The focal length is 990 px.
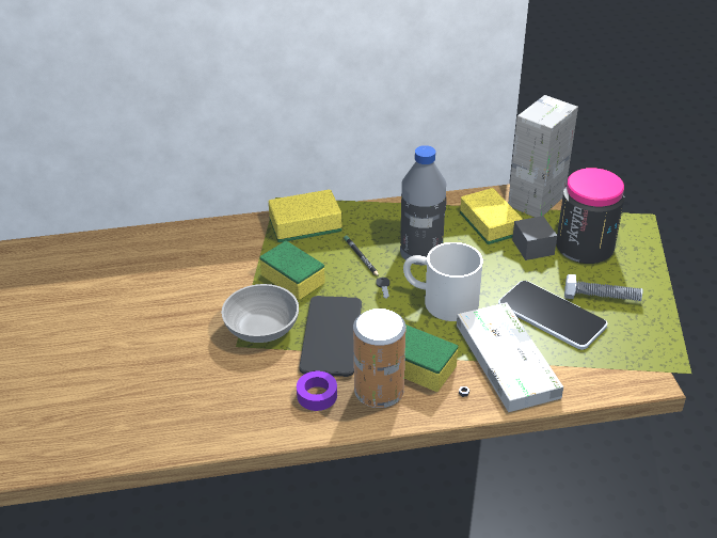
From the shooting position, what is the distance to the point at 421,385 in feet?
4.358

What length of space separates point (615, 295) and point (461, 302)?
22.9cm

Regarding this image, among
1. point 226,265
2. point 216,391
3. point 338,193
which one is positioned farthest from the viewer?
point 338,193

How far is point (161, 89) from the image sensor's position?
1762 mm

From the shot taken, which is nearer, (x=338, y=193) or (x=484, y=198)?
(x=484, y=198)

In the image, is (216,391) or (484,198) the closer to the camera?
(216,391)

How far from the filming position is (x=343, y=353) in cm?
136.4

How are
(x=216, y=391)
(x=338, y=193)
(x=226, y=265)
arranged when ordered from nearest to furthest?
(x=216, y=391) < (x=226, y=265) < (x=338, y=193)

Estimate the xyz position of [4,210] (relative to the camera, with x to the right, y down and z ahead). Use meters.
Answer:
(-0.669, -0.110, 1.865)

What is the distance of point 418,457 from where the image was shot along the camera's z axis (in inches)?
86.70

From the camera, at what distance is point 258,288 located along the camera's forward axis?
1438 mm

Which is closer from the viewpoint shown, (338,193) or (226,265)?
(226,265)

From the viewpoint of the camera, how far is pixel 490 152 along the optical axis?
77.70 inches

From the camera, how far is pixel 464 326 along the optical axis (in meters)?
1.384

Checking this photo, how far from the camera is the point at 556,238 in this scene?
1518 mm

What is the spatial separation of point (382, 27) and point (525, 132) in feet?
1.251

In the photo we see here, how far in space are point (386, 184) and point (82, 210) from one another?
1.951ft

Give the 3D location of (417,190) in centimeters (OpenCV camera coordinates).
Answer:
(8.6, -11.4, 144.0)

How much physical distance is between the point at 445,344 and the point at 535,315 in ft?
0.547

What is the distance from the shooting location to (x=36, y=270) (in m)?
1.523

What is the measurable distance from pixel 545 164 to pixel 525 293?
0.218 metres

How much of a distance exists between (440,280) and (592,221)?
258 millimetres

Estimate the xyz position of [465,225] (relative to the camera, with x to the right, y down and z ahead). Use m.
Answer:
(0.173, -0.070, 1.598)
